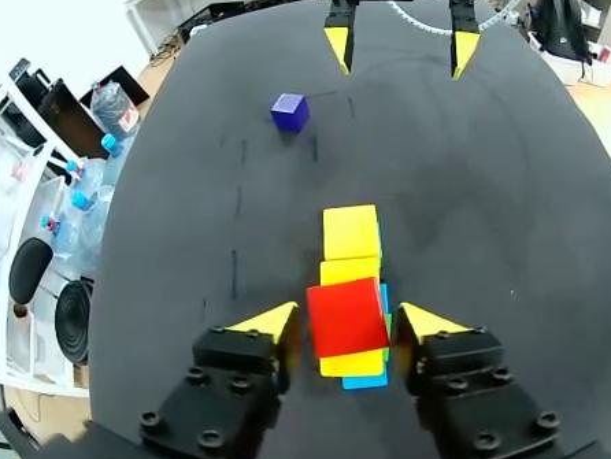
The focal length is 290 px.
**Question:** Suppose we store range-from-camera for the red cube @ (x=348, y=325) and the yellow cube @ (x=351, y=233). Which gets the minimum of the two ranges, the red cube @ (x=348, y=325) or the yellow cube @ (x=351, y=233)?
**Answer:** the red cube

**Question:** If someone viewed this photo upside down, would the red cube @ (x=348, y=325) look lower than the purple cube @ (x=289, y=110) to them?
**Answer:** no

